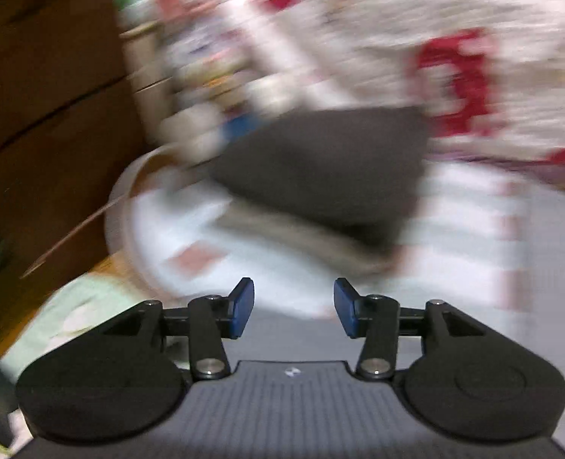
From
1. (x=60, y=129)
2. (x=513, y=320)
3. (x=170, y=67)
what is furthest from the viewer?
(x=170, y=67)

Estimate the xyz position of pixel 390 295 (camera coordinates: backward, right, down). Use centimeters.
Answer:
(-31.7, 12.9, 8.0)

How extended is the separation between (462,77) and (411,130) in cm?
22.1

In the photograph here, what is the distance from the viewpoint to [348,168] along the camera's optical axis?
32.2 cm

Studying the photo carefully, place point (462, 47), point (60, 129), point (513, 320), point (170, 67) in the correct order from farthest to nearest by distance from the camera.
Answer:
point (170, 67) > point (462, 47) > point (60, 129) > point (513, 320)

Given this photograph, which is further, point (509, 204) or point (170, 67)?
point (170, 67)

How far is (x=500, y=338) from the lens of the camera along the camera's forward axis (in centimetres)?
6.1

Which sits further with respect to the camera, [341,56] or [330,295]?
[341,56]

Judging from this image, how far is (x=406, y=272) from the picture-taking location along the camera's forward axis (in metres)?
0.34

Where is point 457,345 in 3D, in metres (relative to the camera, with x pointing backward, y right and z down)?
(-0.063, 0.048, 0.033)

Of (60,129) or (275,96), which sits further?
(275,96)

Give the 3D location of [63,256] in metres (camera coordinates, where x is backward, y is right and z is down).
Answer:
(-0.370, -0.371, 0.048)

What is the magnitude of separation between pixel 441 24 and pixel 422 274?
499mm

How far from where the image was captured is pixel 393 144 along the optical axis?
368 millimetres

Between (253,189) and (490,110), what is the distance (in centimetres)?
51.9

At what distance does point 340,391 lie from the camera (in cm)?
5.5

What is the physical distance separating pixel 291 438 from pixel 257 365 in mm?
24

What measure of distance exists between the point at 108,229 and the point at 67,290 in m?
0.15

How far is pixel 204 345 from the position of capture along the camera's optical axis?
0.07 meters

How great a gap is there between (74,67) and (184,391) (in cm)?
47.1

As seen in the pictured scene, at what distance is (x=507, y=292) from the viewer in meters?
0.27

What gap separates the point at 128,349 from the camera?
64 mm

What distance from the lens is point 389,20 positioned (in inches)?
17.68
